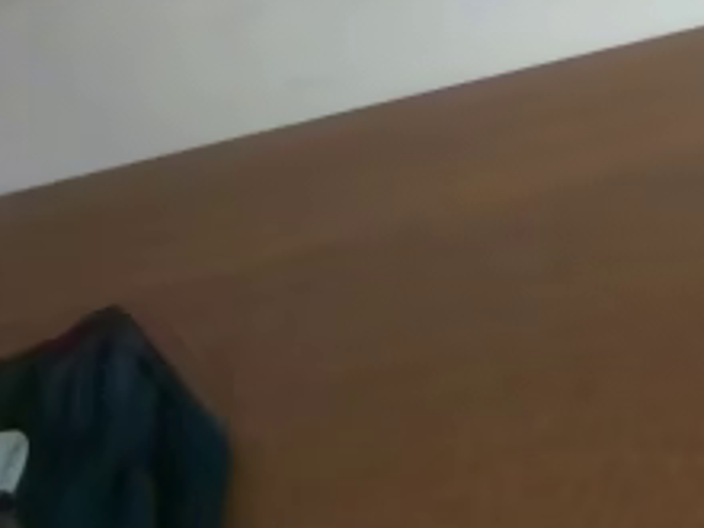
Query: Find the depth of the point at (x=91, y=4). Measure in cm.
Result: around 60.0 centimeters
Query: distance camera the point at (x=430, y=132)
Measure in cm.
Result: around 57.9 centimeters
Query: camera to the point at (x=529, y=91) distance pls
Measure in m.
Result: around 0.590 meters
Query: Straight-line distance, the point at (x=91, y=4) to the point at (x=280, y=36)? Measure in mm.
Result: around 103 millimeters
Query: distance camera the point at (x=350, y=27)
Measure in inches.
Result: around 23.9 inches
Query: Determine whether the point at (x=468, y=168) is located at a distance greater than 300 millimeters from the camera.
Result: yes
